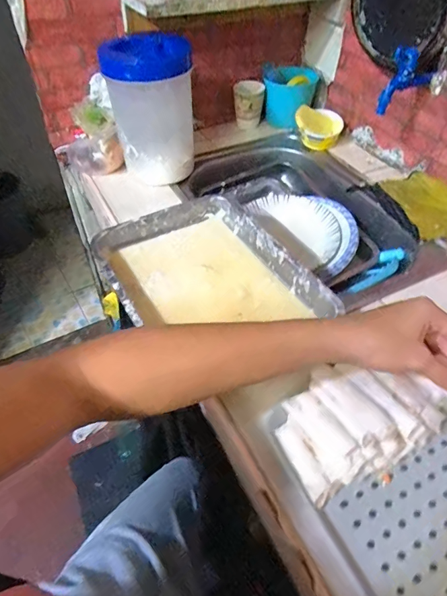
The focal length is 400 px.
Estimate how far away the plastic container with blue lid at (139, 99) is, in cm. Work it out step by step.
Endpoints: (146, 32), (149, 185)
Real span ≈ 30.7 cm
Span in pixels = √((149 - 146)² + (185 - 32)²) = 153 px
Distance from the camera = focal length · real span / span in pixels = 400 · 30.7 / 153 = 80.3 cm
